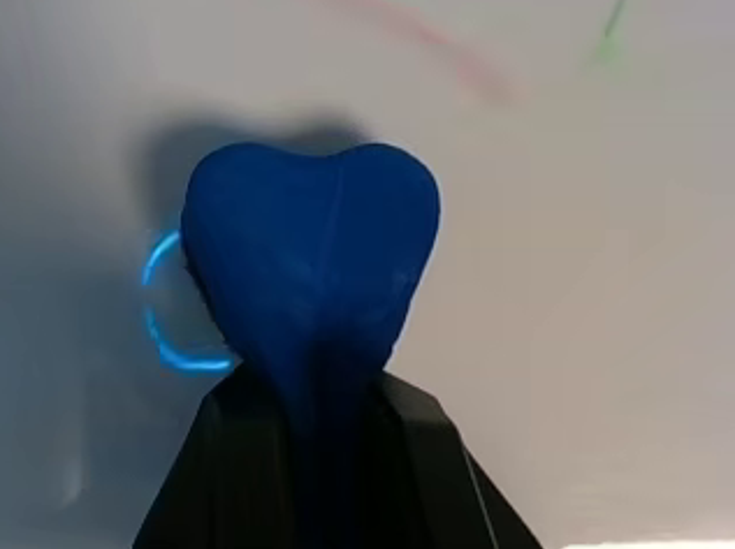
**What is the depth value of pixel (406, 503)?**
10 cm.

**Tell me if the blue eraser located at (309, 246) is beyond 10 cm from the camera.**
Yes.

**If I'm looking through this camera, how far away is pixel (671, 325)?**
18 cm.

**Distance of pixel (198, 353) from camera < 30 cm?**
Yes.

**Ranking pixel (316, 357) and pixel (147, 281) by distance from the camera, which comes out farther?**
Pixel (147, 281).

**distance camera pixel (267, 508)**
10 cm.

**Could you estimate how far pixel (423, 230) is from the camera?**
13 cm.

